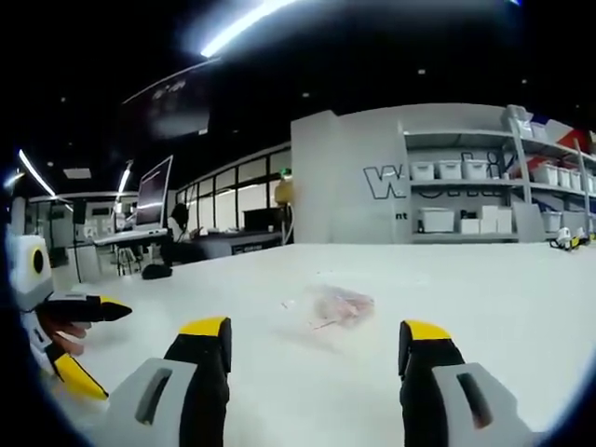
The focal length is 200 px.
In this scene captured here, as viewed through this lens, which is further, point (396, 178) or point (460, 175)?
point (396, 178)

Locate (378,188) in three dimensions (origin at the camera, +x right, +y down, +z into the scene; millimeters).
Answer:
(927, -584, 2502)

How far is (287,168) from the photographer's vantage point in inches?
144.16

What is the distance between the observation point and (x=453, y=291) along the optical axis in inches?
10.84

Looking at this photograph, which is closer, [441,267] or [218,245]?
[441,267]

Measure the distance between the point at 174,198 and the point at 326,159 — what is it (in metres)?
4.405

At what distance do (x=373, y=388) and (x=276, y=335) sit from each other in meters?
0.132

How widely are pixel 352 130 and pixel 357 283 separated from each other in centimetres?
275.5

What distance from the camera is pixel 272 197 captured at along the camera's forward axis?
386.7cm

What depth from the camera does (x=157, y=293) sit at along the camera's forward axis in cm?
31.4

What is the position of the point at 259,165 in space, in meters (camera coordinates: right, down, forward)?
(-1.060, -1.426, 3.973)

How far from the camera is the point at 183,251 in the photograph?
6.964 ft

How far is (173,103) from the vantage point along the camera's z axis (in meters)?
0.470

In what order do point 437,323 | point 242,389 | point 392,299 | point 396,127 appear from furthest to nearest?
point 396,127, point 392,299, point 437,323, point 242,389

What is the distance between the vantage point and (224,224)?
4492 mm

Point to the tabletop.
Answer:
[484, 298]

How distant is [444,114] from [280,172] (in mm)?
2982

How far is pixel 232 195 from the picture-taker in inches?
170.97
